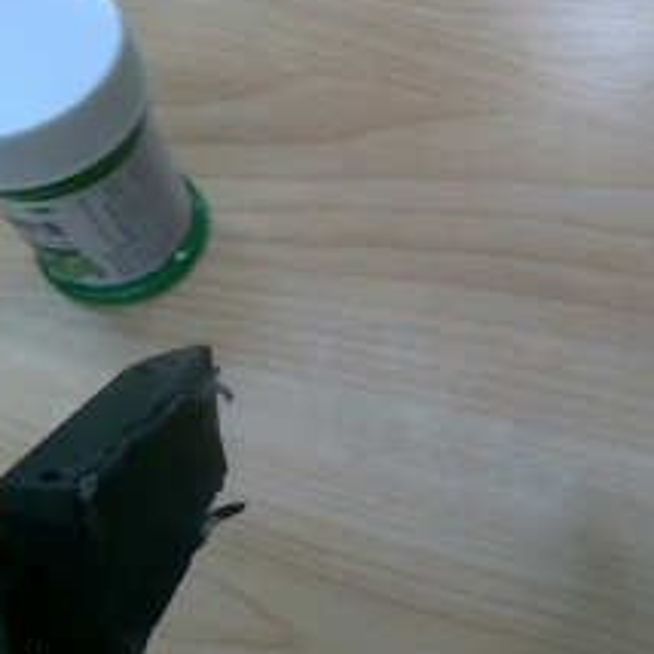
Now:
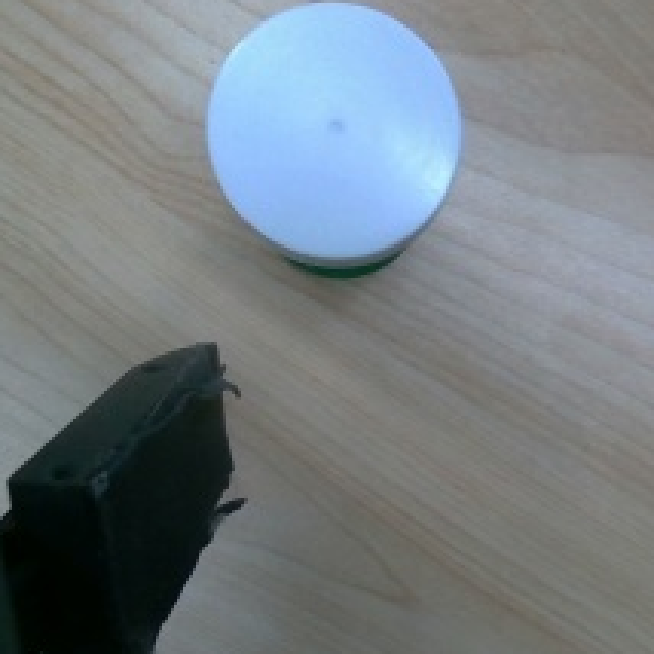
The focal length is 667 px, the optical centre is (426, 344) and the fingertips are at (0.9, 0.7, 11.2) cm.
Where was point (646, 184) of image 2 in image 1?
[422, 142]
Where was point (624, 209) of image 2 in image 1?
[409, 166]
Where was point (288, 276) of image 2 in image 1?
[80, 317]
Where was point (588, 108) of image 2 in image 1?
[344, 105]
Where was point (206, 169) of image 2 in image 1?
out of view
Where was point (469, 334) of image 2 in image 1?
[285, 316]
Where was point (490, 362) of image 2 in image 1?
[328, 337]
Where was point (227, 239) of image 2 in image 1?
[14, 303]
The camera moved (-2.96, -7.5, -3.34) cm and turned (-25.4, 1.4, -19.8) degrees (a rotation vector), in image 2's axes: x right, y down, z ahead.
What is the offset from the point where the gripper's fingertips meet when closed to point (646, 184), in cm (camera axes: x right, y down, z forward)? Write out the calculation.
Match in image 1: (422, 142)
Lens distortion: small
With the camera's turn undone = (422, 142) rotated by (25.4, -1.4, 19.8) degrees = (552, -242)
Parallax in y = -242 − 184 = -426 px
Pixels from centre = -242 − 344 = -586 px
Depth = (focal length × move down − pixels from centre × move ahead) ÷ parallax = (667 × (-7.5) − (-586) × (-3.34)) ÷ (-426) = (-5002.5 − 1957.24) ÷ (-426) = -6959.74 ÷ (-426) = 16.3 cm
Right of the camera = (x − centre x) × depth ÷ focal length = (646 − 426) × 16.3 ÷ 667 = 5.4 cm
Down from the camera = (y − centre y) × depth ÷ focal length = (184 − 344) × 16.3 ÷ 667 = -3.9 cm
Offset = (right, down, depth) − fingertips = (5.4, -3.9, 16.3) − (0.9, 0.7, 11.2) = (4.5, -4.6, 5.1) cm
Between the fingers? no
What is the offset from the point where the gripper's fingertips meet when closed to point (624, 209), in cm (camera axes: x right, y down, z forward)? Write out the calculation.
Match in image 1: (409, 166)
Lens distortion: small
With the camera's turn undone = (409, 166) rotated by (25.4, -1.4, 19.8) degrees = (524, -212)
Parallax in y = -212 − 209 = -421 px
Pixels from centre = -212 − 344 = -556 px
Depth = (focal length × move down − pixels from centre × move ahead) ÷ parallax = (667 × (-7.5) − (-556) × (-3.34)) ÷ (-421) = (-5002.5 − 1857.04) ÷ (-421) = -6859.54 ÷ (-421) = 16.3 cm
Right of the camera = (x − centre x) × depth ÷ focal length = (624 − 426) × 16.3 ÷ 667 = 4.8 cm
Down from the camera = (y − centre y) × depth ÷ focal length = (209 − 344) × 16.3 ÷ 667 = -3.3 cm
Offset = (right, down, depth) − fingertips = (4.8, -3.3, 16.3) − (0.9, 0.7, 11.2) = (3.9, -4.0, 5.1) cm
Between the fingers? no
